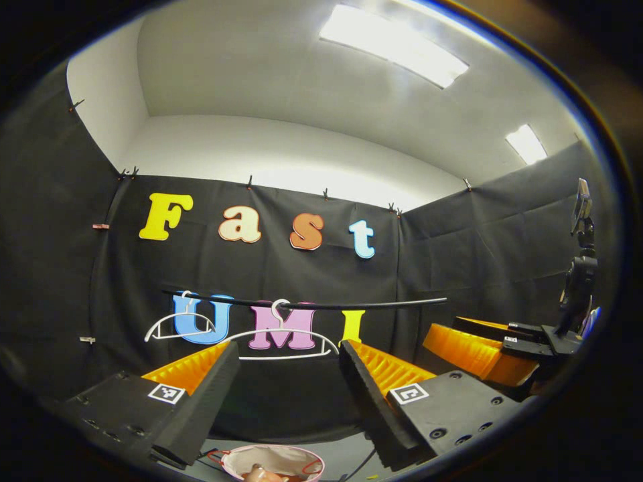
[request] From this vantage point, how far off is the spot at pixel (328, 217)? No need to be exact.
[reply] 136 cm
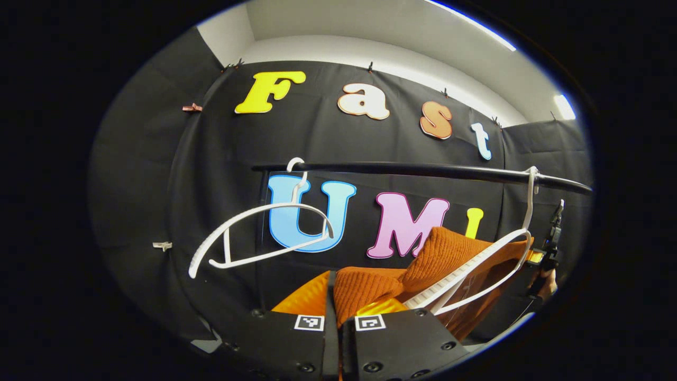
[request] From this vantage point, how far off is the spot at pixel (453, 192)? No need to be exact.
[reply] 67 cm
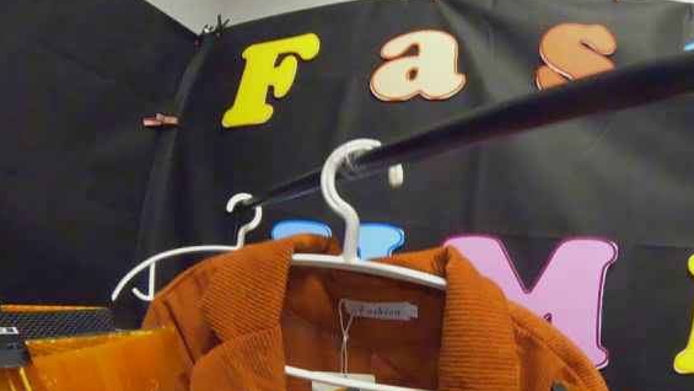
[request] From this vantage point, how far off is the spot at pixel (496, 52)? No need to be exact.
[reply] 82 cm
